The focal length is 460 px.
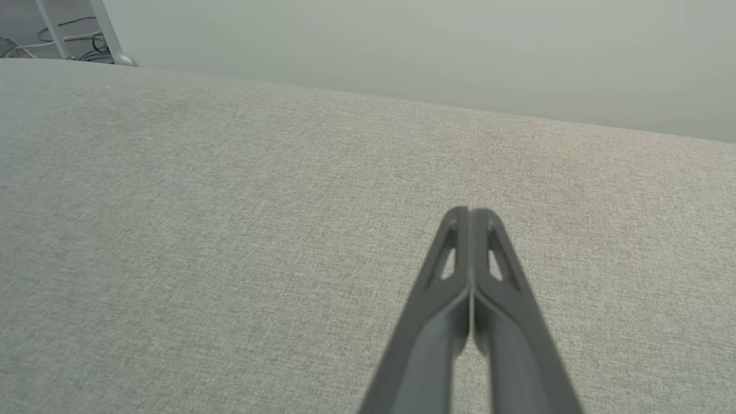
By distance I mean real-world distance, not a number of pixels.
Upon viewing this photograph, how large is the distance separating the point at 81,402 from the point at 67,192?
0.555 feet

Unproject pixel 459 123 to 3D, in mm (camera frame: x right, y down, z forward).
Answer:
(85, -79, 416)

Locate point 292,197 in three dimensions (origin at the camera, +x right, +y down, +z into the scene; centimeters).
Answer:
(-5.1, -0.7, 33.2)

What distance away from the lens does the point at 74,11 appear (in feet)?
5.788

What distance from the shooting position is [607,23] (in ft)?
1.706

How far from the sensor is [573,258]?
27.3 centimetres

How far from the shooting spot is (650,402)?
205mm

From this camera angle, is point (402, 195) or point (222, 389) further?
point (402, 195)

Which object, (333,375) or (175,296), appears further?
(175,296)

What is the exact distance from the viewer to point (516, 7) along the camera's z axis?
551 mm

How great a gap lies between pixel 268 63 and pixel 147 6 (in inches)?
8.35

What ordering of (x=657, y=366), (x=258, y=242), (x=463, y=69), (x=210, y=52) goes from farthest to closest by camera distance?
(x=210, y=52) > (x=463, y=69) > (x=258, y=242) > (x=657, y=366)

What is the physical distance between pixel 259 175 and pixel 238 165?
22mm

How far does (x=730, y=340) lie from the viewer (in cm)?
22.3

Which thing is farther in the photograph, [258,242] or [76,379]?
[258,242]

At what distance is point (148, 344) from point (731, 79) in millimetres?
673

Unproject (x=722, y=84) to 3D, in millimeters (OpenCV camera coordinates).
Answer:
(464, -160, 511)

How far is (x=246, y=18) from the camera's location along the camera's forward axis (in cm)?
71.2

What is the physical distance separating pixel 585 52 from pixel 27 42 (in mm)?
1724

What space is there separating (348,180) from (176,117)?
0.600 ft

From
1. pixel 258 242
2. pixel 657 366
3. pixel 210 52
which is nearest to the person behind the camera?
pixel 657 366

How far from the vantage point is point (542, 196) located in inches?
12.59

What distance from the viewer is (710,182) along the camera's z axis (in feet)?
1.077
